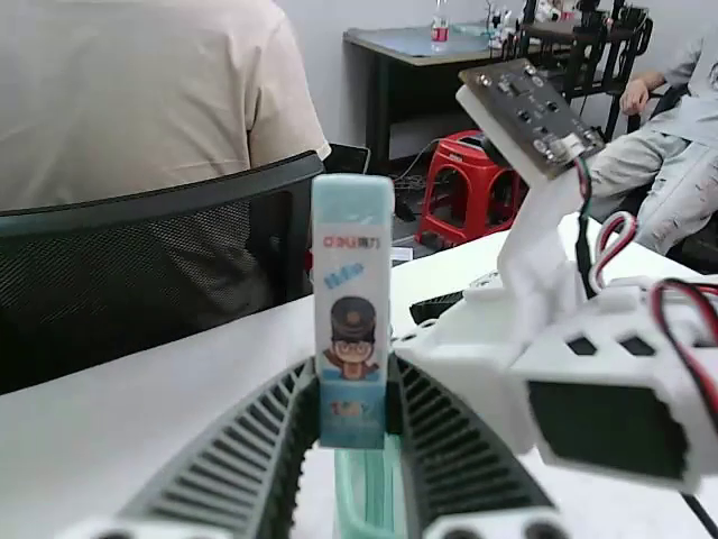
**Where along the depth axis is the eraser at pixel (x=353, y=292), counting from the camera?**
The camera is 12.0 centimetres from the eraser at pixel (x=353, y=292).

**i need the depth for the spot at pixel (x=91, y=399)**
47.2 centimetres.

**How far does the spot at pixel (x=360, y=402) lie from the point of view of this shot?**
Estimated at 12.5 centimetres.

**What is the distance between the camera and the spot at pixel (x=190, y=378)?**
Approximately 49.2 centimetres.

**Report the point-to-point distance between the spot at pixel (x=181, y=79) and the eraser at pixel (x=353, y=292).**
It's about 46.6 centimetres.

**What's the 3D distance the spot at pixel (x=107, y=413) to the spot at pixel (x=190, y=378)?**
About 7.5 centimetres apart.

